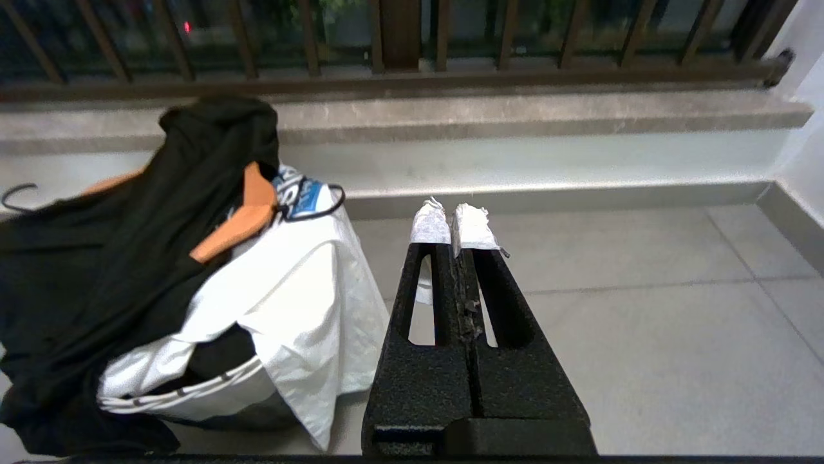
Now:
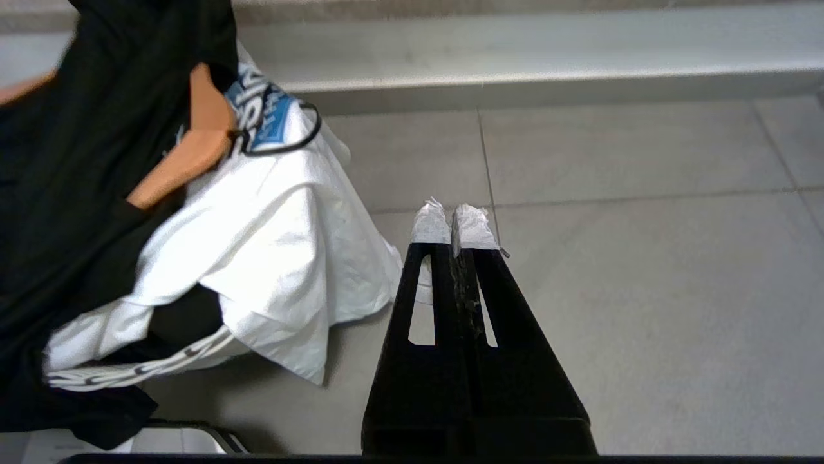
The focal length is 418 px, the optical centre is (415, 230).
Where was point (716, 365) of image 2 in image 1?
[710, 442]
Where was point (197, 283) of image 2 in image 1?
[235, 323]
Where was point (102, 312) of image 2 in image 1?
[152, 348]
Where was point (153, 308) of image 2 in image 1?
[195, 345]
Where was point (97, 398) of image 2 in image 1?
[132, 431]
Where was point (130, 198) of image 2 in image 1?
[192, 254]
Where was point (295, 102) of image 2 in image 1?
[325, 185]
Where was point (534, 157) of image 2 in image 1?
[520, 253]
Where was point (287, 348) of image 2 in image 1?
[302, 394]
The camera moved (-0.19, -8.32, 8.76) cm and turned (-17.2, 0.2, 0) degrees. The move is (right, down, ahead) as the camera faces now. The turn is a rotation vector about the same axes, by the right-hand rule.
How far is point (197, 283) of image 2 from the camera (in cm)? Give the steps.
Match in image 1: (235, 323)
Lens distortion: small
With the camera's turn undone = (235, 323) rotated by (17.2, -0.2, 0) degrees = (237, 196)
Disparity in y = 196 − 283 = -87 px
Pixels from centre = 196 − 230 = -34 px
Depth = (focal length × move down − pixels from centre × move ahead) / disparity = (418 × (-8.32) − (-34) × 8.76) / (-87) = (-3477.76 − (-297.84)) / (-87) = -3179.92 / (-87) = 36.6 cm
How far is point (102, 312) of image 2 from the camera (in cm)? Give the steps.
Match in image 1: (152, 348)
Lens distortion: small
With the camera's turn undone = (152, 348) rotated by (17.2, -0.2, 0) degrees = (160, 220)
Disparity in y = 220 − 312 = -92 px
Pixels from centre = 220 − 230 = -10 px
Depth = (focal length × move down − pixels from centre × move ahead) / disparity = (418 × (-8.32) − (-10) × 8.76) / (-92) = (-3477.76 − (-87.6)) / (-92) = -3390.16 / (-92) = 36.8 cm
